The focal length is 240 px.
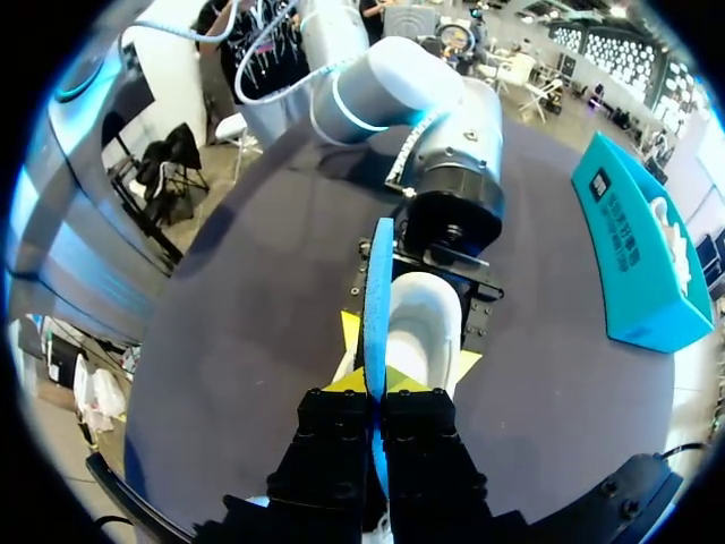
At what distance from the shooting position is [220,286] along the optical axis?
25.7cm

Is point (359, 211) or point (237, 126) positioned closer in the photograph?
point (359, 211)

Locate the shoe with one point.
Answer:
(425, 328)

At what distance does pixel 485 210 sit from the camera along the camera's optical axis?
136 mm

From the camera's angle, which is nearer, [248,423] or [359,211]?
[248,423]

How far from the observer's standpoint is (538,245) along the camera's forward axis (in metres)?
0.282

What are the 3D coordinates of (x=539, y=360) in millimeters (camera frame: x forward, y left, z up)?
(210, -179, -91)

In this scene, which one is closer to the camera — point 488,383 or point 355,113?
point 488,383

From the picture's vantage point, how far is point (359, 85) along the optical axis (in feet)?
0.634

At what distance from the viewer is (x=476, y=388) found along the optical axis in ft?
0.664

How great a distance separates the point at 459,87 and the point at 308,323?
0.321 metres

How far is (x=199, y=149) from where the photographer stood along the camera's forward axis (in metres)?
1.945

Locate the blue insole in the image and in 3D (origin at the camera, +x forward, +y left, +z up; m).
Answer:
[380,283], at (0.093, -0.001, -0.002)

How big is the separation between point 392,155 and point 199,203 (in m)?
1.861

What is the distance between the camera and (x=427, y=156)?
0.700ft

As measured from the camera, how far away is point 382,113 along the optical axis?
0.221 m

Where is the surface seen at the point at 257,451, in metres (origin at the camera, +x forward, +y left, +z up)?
(0.170, 0.121, -0.174)

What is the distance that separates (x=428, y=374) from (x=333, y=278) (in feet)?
0.521

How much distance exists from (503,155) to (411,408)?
488 mm
